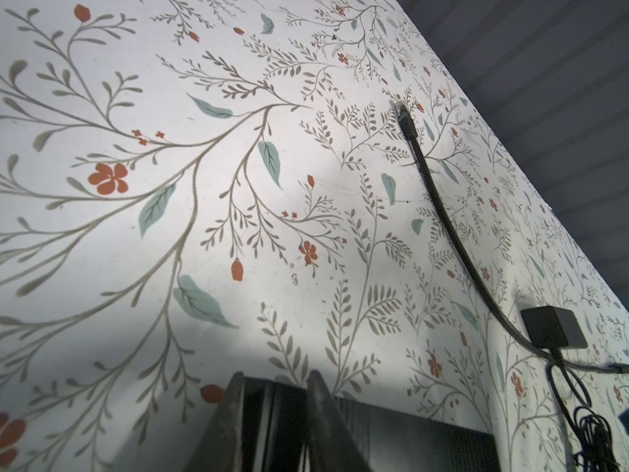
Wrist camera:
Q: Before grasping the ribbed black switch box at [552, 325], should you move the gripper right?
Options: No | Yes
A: Yes
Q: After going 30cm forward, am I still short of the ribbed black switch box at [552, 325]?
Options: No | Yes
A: No
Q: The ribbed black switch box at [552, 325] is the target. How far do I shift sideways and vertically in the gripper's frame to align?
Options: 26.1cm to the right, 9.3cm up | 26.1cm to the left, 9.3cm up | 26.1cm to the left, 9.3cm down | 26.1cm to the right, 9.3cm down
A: 26.1cm to the right, 9.3cm down
